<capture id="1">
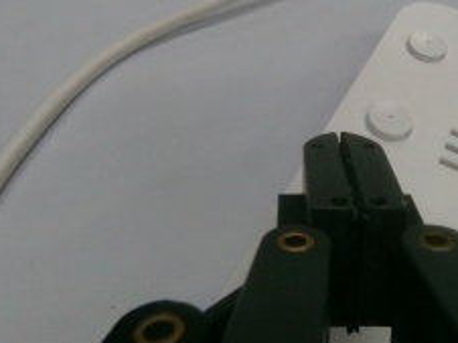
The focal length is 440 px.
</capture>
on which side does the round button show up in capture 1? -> right
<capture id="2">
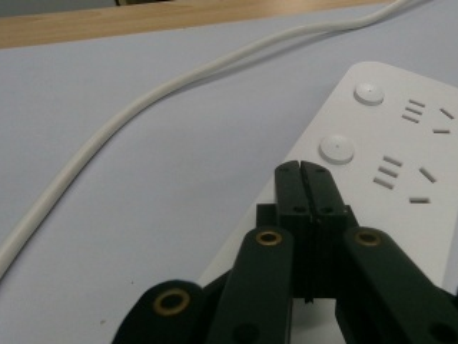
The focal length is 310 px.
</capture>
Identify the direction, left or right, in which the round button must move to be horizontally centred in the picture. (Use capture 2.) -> left
